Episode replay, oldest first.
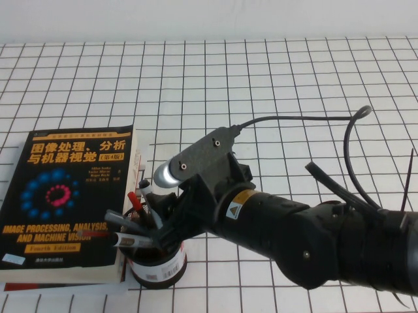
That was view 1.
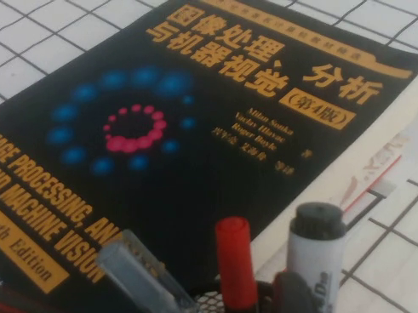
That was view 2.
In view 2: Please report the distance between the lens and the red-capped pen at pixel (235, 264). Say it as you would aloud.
fourteen centimetres
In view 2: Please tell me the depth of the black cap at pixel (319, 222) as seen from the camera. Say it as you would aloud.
fourteen centimetres
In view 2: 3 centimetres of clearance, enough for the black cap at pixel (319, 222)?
yes
